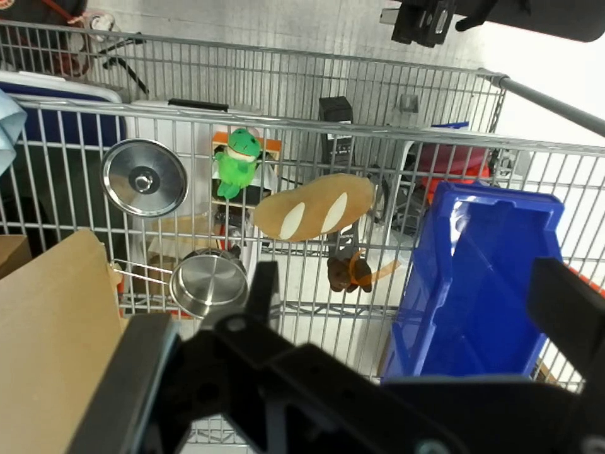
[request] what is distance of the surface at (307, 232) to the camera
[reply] Approximately 50.3cm.
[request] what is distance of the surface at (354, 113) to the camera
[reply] Approximately 114.1cm.
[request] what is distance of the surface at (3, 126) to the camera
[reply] Approximately 49.8cm.
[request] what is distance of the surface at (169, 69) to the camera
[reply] Approximately 111.4cm.
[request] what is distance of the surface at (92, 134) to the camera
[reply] Approximately 53.7cm.
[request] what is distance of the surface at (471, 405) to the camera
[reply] Approximately 9.0cm.
